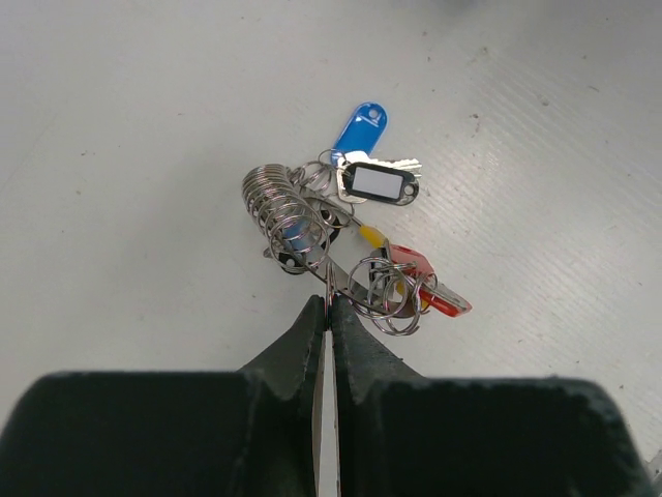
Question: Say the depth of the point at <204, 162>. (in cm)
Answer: 27

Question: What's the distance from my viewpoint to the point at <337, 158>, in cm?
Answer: 26

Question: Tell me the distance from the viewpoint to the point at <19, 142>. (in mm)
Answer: 287

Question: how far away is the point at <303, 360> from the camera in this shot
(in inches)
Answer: 3

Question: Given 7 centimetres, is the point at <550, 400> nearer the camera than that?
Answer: yes

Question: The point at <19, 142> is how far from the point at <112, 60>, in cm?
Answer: 9

